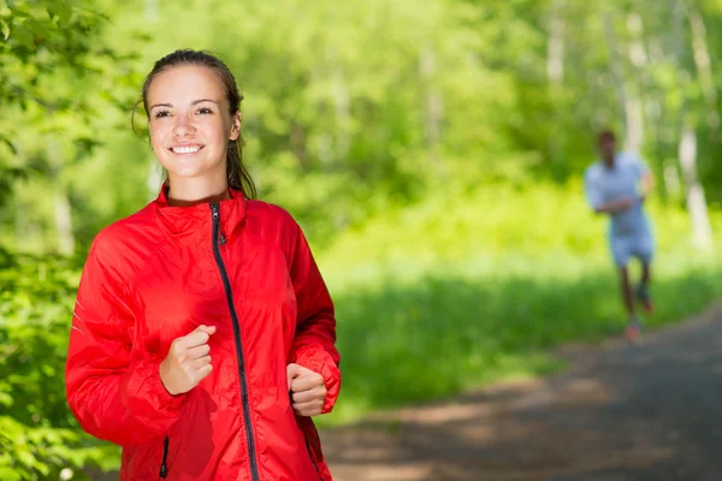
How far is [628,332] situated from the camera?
12055 mm

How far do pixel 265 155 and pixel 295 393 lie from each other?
107 feet

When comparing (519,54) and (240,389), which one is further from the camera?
(519,54)

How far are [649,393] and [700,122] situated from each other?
30.7 metres

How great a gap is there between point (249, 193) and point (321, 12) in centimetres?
2697

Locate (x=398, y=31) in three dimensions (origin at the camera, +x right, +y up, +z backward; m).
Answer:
(1.08, 5.93, -30.06)

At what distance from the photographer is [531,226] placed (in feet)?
83.9

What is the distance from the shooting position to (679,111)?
101 feet

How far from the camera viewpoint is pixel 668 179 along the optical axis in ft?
124

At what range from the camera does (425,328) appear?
12.7m

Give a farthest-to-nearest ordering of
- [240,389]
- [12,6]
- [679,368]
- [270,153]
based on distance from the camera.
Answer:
1. [270,153]
2. [679,368]
3. [12,6]
4. [240,389]

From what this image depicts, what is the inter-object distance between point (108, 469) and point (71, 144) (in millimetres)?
1414

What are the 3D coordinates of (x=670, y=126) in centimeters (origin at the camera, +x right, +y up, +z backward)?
(1138, 418, -3888)

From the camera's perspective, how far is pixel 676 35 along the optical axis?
2947 cm

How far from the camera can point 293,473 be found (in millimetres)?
2314

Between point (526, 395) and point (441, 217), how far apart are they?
1841 cm

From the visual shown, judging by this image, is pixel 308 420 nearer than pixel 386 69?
Yes

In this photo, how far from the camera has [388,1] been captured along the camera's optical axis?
29.8m

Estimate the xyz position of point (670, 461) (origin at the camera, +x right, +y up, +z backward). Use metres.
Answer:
(2.01, -1.43, -6.87)

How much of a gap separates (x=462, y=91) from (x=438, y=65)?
141cm

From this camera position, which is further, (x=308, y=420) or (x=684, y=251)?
(x=684, y=251)

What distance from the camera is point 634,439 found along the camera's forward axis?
759 centimetres

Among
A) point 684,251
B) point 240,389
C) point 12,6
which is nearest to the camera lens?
point 240,389
